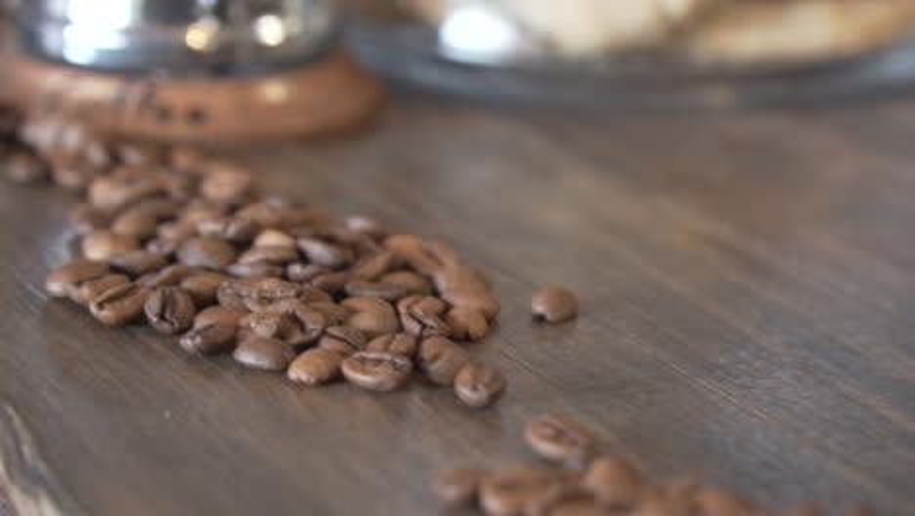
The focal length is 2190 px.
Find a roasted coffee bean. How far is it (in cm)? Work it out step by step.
Pixel: (560, 438)
Edges: (524, 429), (593, 450)
Apparent size = √((593 - 524)² + (450 - 429)²) = 72 px
Physical size ≈ 1.1 cm
Distance from the camera = focal length × physical size / apparent size = 2190 × 1.1 / 72 = 33.5 cm
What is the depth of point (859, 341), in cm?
38.7
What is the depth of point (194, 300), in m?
0.38
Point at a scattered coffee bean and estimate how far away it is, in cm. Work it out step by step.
Pixel: (378, 370)
Edges: (343, 368), (411, 372)
Apparent size = √((411 - 343)² + (372 - 368)²) = 68 px
Physical size ≈ 1.1 cm
Distance from the camera = focal length × physical size / apparent size = 2190 × 1.1 / 68 = 35.4 cm
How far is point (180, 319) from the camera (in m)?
0.37
